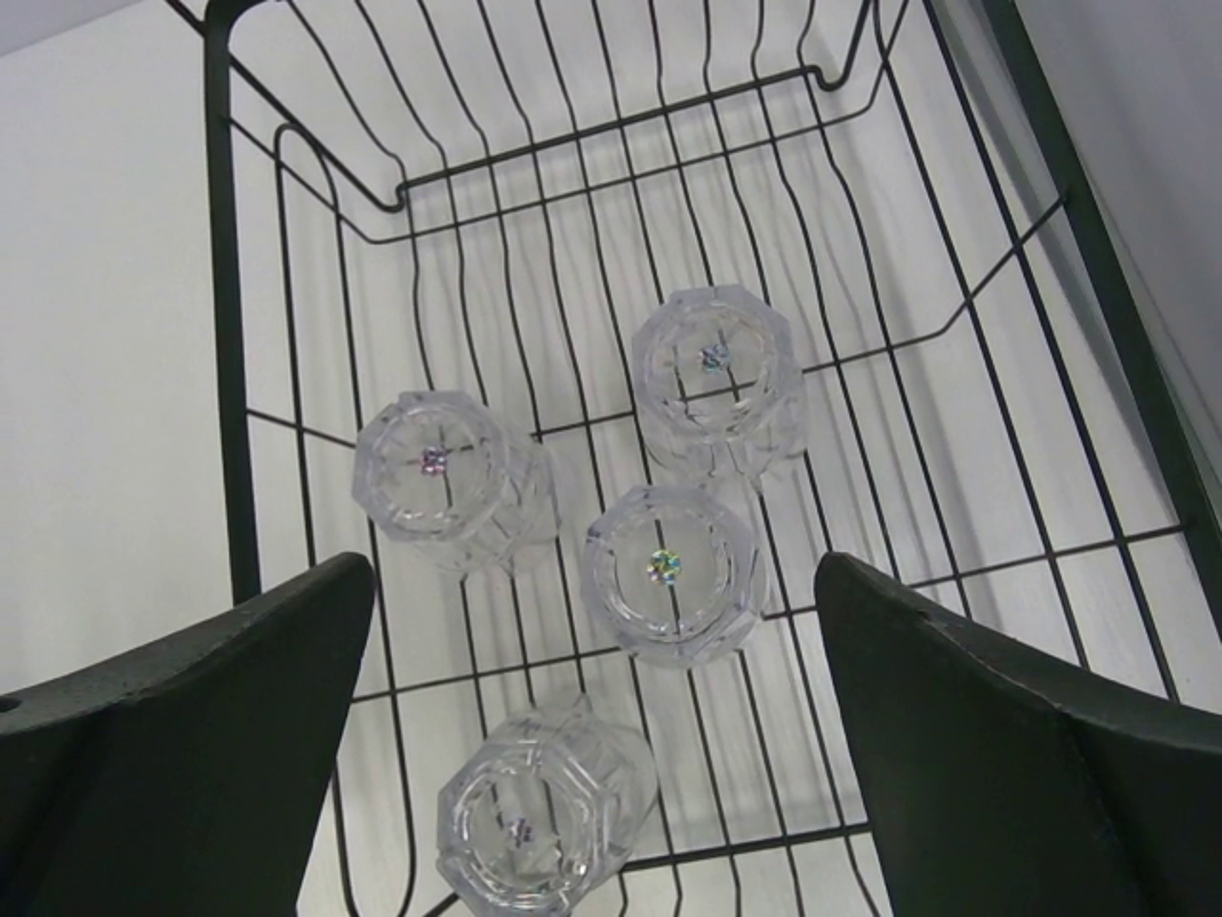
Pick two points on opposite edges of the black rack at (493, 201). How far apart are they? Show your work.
True size ≈ 32.3 cm
Edges: (224, 456), (1190, 456)
Size in the image = 1190 − 224 = 966 px
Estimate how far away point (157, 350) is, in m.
0.47
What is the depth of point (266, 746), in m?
0.10
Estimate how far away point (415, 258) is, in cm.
44.0
